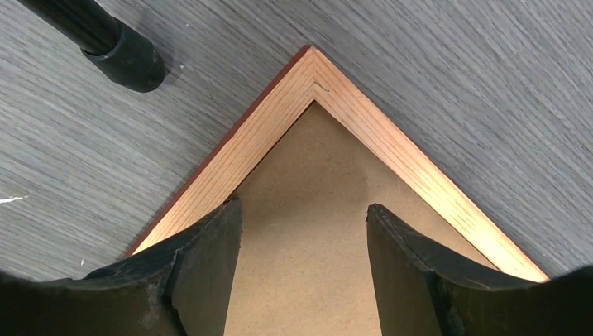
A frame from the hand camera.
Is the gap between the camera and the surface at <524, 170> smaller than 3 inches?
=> No.
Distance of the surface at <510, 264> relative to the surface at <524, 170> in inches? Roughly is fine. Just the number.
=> 2
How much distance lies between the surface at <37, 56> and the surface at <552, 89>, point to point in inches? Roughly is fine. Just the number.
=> 9
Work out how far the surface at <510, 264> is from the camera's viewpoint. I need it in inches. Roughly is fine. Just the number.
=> 7
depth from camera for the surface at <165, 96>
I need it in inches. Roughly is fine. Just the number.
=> 6
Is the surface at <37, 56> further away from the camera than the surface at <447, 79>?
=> No.
